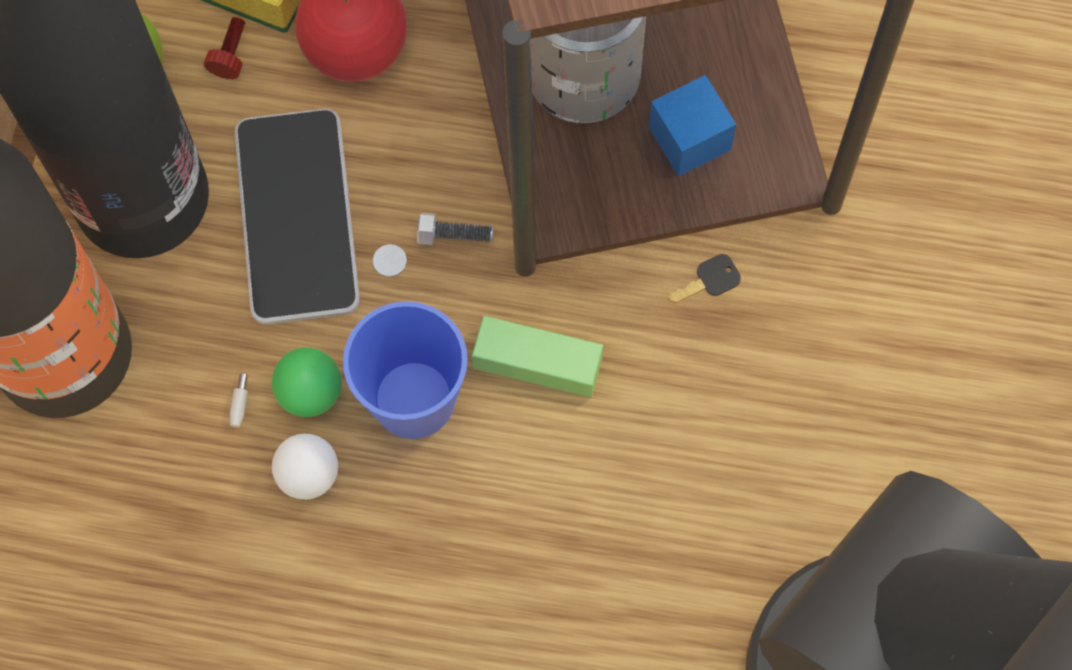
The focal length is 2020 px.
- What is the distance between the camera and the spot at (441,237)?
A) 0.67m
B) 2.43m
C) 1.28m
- C
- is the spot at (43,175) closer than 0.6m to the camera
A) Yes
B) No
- B
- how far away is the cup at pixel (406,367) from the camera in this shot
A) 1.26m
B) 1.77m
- A
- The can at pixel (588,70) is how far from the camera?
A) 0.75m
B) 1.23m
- B
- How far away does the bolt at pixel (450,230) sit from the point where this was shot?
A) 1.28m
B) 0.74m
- A
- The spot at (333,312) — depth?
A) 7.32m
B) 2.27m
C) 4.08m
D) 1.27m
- D
